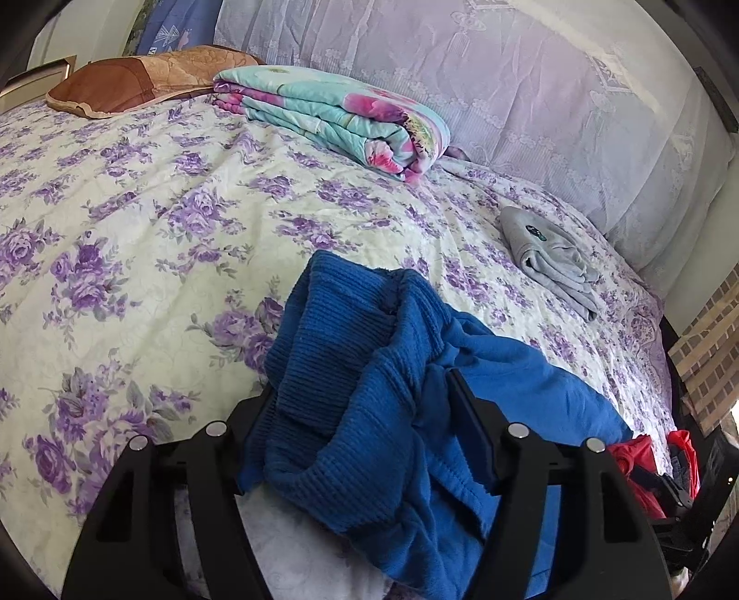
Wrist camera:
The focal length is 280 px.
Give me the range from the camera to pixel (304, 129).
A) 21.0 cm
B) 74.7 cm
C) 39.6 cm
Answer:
C
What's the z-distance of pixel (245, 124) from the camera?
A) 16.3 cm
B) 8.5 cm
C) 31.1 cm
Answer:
C
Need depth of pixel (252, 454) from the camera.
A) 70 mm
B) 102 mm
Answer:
A
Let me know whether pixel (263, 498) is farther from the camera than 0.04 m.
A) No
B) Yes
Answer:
B
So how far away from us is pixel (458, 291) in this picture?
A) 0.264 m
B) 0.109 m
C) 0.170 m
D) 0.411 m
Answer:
A
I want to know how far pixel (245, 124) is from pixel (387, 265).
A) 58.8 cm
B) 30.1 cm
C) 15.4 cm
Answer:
B
